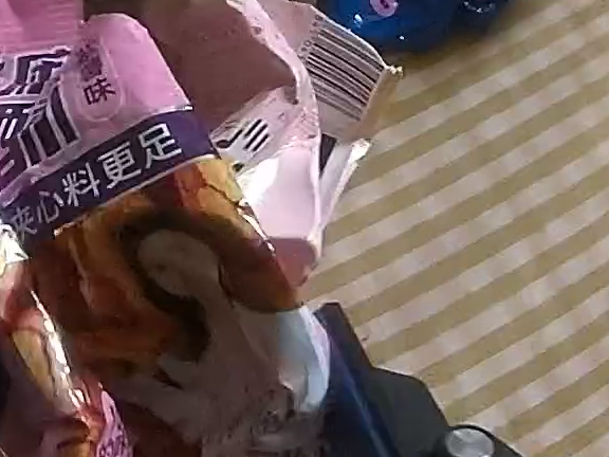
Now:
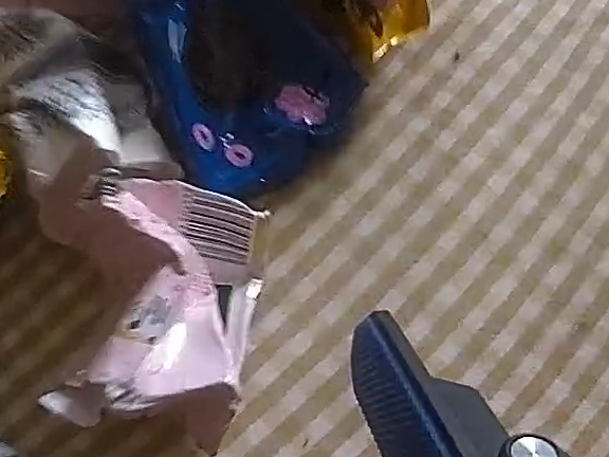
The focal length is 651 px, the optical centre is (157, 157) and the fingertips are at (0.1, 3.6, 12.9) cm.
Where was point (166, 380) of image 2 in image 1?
[246, 215]
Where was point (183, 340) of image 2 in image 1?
[272, 178]
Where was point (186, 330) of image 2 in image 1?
[277, 169]
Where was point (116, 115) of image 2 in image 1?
out of view
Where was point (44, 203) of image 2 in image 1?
out of view
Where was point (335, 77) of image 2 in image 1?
out of view
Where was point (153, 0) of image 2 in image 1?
out of view
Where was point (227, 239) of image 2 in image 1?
[347, 86]
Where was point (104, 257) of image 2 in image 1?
[204, 67]
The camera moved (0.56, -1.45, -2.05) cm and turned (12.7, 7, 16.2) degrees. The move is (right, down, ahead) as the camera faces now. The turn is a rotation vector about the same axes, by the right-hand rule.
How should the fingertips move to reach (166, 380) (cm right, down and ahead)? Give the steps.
Same point in image 1: (246, 215)
Lens distortion: small
Corrected for the turn = (246, 215) rotated by (-12.7, -7, -16.2) degrees = (202, 345)
Disparity in x = 202 - 166 = 36 px
Pixels from centre = 202 - 157 = 45 px
Depth = (focal length * move right - pixels from centre * move ahead) / disparity = (651 * 0.56 - 45 * (-2.05)) / 36 = (364.56 - (-92.25)) / 36 = 456.81 / 36 = 12.7 cm
Right of the camera ~ 0.2 cm
Down from the camera ~ 4.5 cm
Offset = (right, down, depth) - fingertips = (0.2, 4.5, 12.7) - (0.1, 3.6, 12.9) = (0.1, 0.9, -0.2) cm
Would closing now pinch that exact spot? yes
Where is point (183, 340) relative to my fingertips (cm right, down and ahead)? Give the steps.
Same point in image 1: (272, 178)
Lens distortion: too large to triangulate
Depth by eye ~ 14.2 cm
Right of the camera = (x - centre x) * depth / focal length = (183 - 157) * 14.2 / 651 = 0.6 cm
Down from the camera = (y - centre y) * depth / focal length = (340 - 157) * 14.2 / 651 = 4.0 cm
Offset = (right, down, depth) - fingertips = (0.6, 4.0, 14.2) - (0.1, 3.6, 12.9) = (0.5, 0.4, 1.3) cm
Would closing now pinch that exact spot? maybe
